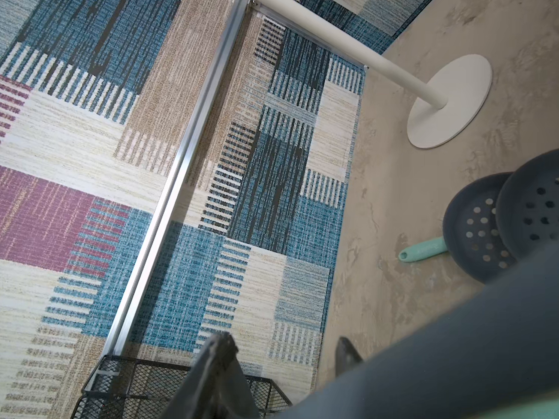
More than 80 centimeters between the camera and pixel [282, 70]? Answer: No
Compute the depth of pixel [213, 135] in camera coordinates. Use centimetres. Leave out the unit. Answer: 57.1
Camera-to-pixel [554, 189] range? Use centimetres. Leave out the unit. Answer: 19.5
Estimate the distance from the camera to pixel [310, 263]. Use centimetres. Leave out the unit. Answer: 58.7
